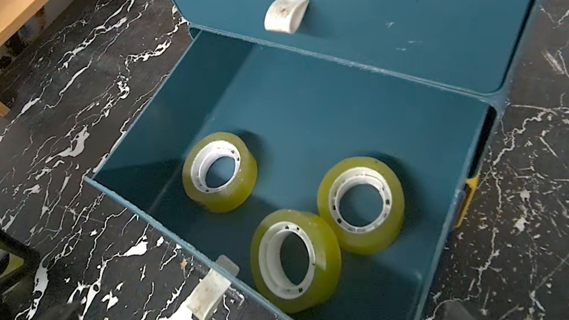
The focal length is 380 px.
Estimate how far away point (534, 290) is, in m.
0.245
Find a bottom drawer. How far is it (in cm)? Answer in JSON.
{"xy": [312, 111], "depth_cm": 27.0}
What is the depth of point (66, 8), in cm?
62.2
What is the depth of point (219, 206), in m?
0.250
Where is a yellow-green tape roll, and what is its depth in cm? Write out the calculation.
Position in the image: (297, 294)
Edge pixels: (251, 261), (340, 261)
Size in pixels = 340 - 251 = 89 px
Actual size ≈ 4.9 cm
Depth = focal length · actual size / size in pixels = 380 · 4.9 / 89 = 20.9 cm
